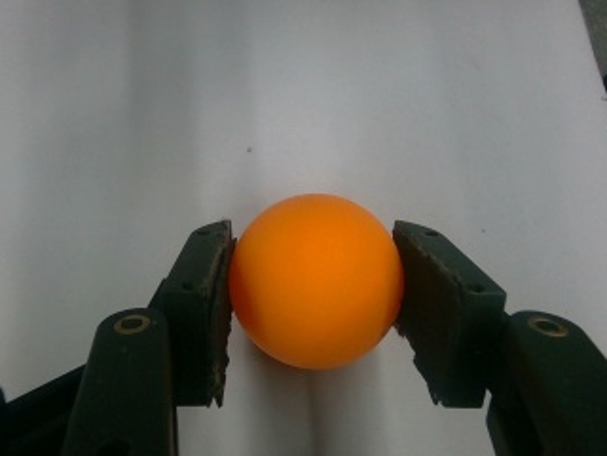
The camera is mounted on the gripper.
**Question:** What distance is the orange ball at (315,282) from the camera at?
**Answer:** 7.6 centimetres.

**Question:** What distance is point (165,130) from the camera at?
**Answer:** 13.2 centimetres.

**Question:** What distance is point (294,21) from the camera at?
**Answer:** 14.3 centimetres.

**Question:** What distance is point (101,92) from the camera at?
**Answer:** 13.3 centimetres.

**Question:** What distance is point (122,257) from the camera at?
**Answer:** 12.2 centimetres.

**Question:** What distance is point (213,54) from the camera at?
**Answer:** 13.9 centimetres.

